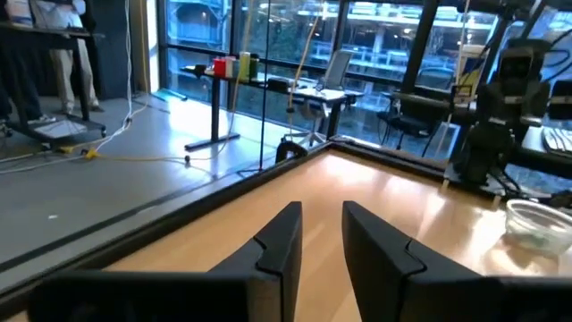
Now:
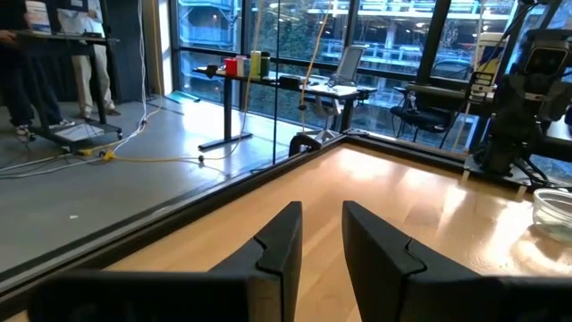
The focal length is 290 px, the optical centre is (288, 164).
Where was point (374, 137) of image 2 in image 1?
[359, 144]
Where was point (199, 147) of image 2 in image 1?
[186, 146]
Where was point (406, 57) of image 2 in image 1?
[393, 62]
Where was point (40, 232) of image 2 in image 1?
[17, 232]
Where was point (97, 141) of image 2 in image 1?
[80, 139]
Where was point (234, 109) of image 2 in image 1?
[222, 109]
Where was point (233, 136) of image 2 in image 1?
[220, 136]
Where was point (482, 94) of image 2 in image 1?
[463, 105]
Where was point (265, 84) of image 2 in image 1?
[254, 86]
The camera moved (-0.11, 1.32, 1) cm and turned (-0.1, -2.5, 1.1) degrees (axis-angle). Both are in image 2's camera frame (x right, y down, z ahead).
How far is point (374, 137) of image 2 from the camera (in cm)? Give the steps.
In image 1: (359, 144)
Lens distortion: small
Without the rotation = (359, 144) rotated by (0.1, 2.5, -1.1) degrees = (372, 142)
Shift in y = 142 − 137 = 5 px, too small to triangulate
Estimated depth ≈ 81.5 cm
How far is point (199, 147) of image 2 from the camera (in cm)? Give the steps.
In image 1: (186, 146)
Lens distortion: small
Without the rotation = (186, 146) rotated by (0.1, 2.5, -1.1) degrees = (200, 148)
Shift in x = 200 − 199 = 1 px, too small to triangulate
Estimated depth ≈ 278.9 cm
